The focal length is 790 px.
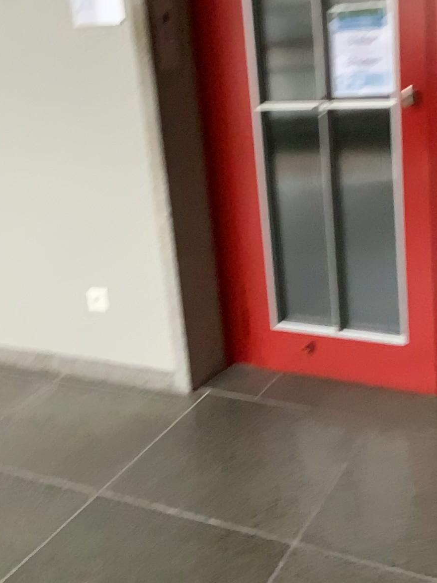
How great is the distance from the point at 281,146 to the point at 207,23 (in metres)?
0.52

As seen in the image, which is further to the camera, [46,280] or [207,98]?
[46,280]

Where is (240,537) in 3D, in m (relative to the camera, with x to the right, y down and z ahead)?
(0.06, 0.68, 2.28)

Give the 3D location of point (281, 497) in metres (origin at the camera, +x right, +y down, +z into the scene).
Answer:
(0.19, 0.61, 2.43)

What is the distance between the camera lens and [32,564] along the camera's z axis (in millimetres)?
2271

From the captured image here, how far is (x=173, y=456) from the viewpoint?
272 centimetres

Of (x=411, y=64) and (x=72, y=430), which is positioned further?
(x=72, y=430)

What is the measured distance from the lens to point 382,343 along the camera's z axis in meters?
2.93

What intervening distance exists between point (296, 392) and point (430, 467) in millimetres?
699

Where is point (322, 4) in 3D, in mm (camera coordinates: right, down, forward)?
(356, -981, 2625)

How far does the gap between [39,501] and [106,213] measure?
108 centimetres

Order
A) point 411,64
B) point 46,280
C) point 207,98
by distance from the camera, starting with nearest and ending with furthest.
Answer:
1. point 411,64
2. point 207,98
3. point 46,280

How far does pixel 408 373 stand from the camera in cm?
291

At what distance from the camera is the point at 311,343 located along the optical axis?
122 inches

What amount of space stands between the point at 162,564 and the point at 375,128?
153 centimetres

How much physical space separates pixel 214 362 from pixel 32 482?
91cm

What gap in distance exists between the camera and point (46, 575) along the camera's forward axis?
222 centimetres

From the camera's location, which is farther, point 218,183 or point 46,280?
point 46,280

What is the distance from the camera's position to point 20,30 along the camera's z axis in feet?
9.70

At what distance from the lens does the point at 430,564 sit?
2.09 metres

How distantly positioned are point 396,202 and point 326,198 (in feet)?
0.92

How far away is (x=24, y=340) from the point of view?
11.5 ft

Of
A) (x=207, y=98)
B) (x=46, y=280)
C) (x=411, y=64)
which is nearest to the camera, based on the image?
(x=411, y=64)
